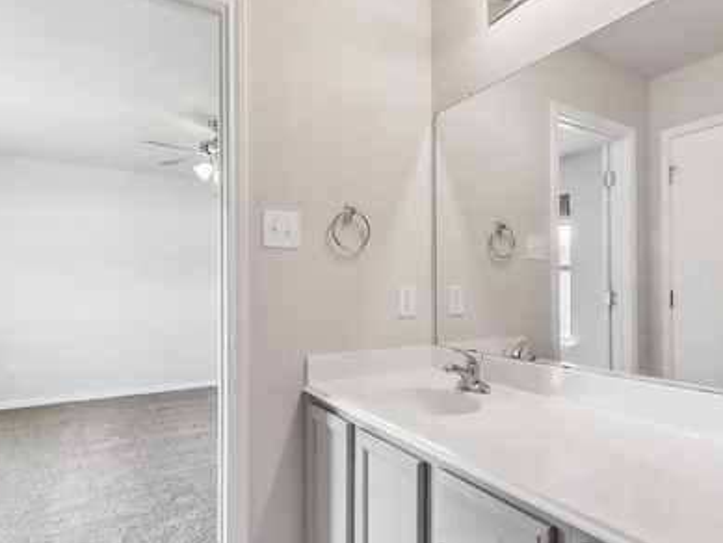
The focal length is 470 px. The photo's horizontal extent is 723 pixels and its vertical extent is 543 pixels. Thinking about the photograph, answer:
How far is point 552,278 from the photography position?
4.77ft

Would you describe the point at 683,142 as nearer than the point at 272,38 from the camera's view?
Yes

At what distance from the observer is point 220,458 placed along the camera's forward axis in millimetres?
1618

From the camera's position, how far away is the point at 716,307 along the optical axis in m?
0.98

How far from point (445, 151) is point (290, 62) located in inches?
25.3

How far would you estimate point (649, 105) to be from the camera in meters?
1.13

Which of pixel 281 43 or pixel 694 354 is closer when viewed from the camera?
pixel 694 354

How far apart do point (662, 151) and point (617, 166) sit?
0.45ft

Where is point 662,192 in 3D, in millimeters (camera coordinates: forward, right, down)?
(1098, 775, -204)

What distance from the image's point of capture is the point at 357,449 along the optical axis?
4.36 feet

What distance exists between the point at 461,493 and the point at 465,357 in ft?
2.60

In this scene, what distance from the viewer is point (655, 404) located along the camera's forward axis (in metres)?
1.05

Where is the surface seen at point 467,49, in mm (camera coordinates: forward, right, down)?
(1790, 418, -838)

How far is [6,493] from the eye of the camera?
115 inches

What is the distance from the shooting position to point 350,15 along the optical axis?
183 centimetres

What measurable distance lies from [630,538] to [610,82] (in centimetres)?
117

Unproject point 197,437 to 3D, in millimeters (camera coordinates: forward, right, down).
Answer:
(3736, -1176, 1262)

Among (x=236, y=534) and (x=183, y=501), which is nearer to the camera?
(x=236, y=534)

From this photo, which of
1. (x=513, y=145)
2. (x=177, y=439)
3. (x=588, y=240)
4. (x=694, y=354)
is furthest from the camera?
(x=177, y=439)

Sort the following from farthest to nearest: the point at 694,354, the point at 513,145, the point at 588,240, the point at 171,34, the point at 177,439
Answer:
1. the point at 177,439
2. the point at 171,34
3. the point at 513,145
4. the point at 588,240
5. the point at 694,354

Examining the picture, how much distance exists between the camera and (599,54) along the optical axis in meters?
1.27

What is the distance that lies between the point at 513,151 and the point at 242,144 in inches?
36.0

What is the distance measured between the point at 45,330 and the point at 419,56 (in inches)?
192
